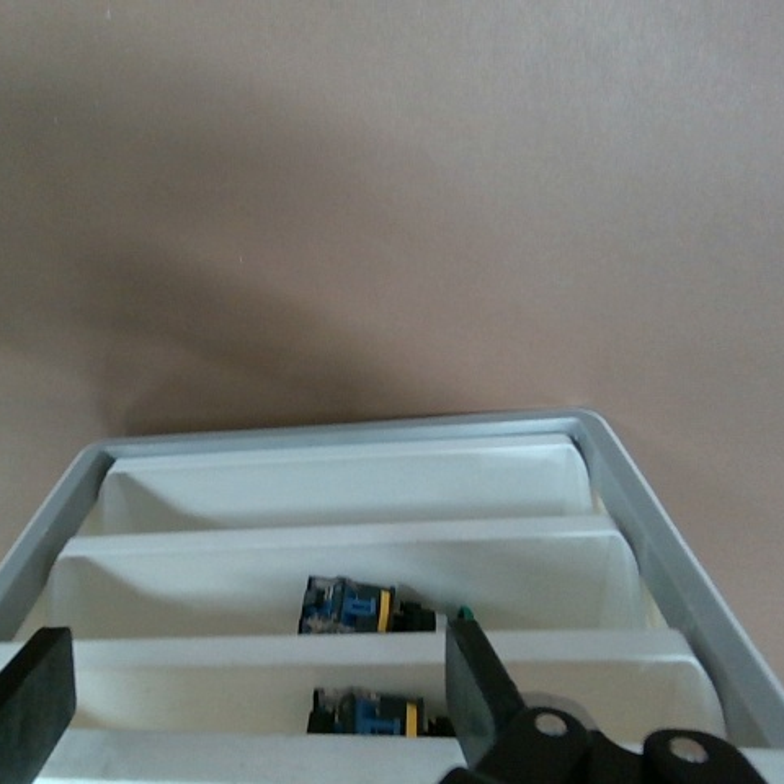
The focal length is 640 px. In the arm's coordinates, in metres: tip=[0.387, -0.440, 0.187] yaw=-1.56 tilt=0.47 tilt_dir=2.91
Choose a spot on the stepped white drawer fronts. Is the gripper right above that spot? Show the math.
Stepped white drawer fronts: pixel (348, 564)
Going straight down, the gripper lands at: (326, 330)
Gap right in the picture: about 0.017 m
Gap up in the picture: about -0.073 m
Picture right, in the arm's axes = (cos(yaw), sin(yaw)) = (cos(-1.56), sin(-1.56)) = (0.011, -1.000)
Picture up, in the arm's axes = (-sin(yaw), cos(yaw)) = (1.000, 0.011)
Move = gap right * picture right + gap up * picture up = 0.017 * (0.011, -1.000) + (-0.073) * (1.000, 0.011) = (-0.073, -0.018) m
New position = tip + move = (0.387, -0.440) + (-0.073, -0.018) = (0.314, -0.458) m
Distance to move = sqrt((-0.073)^2 + (-0.018)^2) = 0.075 m
Lined up (within 0.02 m)? 0.075 >= 0.02, so no
